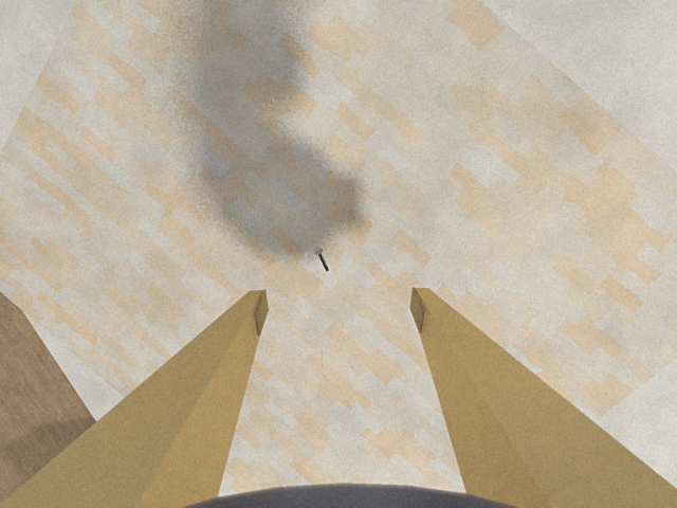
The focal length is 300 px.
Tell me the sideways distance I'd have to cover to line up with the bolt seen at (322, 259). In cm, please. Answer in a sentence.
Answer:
To be in line with the bolt seen at (322, 259), the fingertips should slide 1.3 centimeters left.
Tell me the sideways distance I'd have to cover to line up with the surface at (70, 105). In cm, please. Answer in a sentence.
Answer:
To be in line with the surface at (70, 105), the fingertips should slide 22.6 centimeters left.
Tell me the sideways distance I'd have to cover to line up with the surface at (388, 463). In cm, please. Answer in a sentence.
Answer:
To be in line with the surface at (388, 463), the fingertips should slide 4.5 centimeters right.
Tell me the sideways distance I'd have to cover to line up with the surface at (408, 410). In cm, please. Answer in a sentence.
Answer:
To be in line with the surface at (408, 410), the fingertips should slide 6.1 centimeters right.
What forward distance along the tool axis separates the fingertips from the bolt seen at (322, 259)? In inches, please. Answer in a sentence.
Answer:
The approach depth from the fingertips to the bolt seen at (322, 259) is about 4.3 inches.
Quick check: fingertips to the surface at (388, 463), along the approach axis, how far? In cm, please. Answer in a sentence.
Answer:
Looking down the gripper's axis, the fingertips are behind the surface at (388, 463) by 5.4 centimeters.
